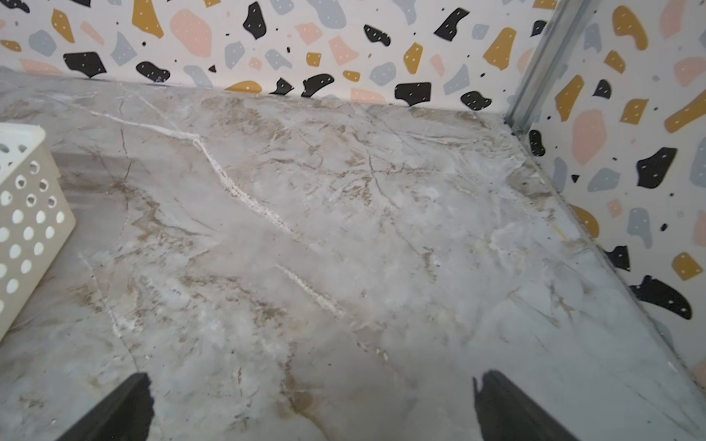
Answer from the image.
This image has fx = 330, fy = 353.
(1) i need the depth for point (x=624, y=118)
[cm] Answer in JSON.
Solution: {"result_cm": 39.7}
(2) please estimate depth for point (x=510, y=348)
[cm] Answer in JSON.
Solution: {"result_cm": 25.9}
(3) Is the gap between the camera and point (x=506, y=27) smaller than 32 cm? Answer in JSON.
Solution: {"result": false}
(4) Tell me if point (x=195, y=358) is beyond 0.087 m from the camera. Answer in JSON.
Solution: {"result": true}
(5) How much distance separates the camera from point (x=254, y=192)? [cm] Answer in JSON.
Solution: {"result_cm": 32.2}
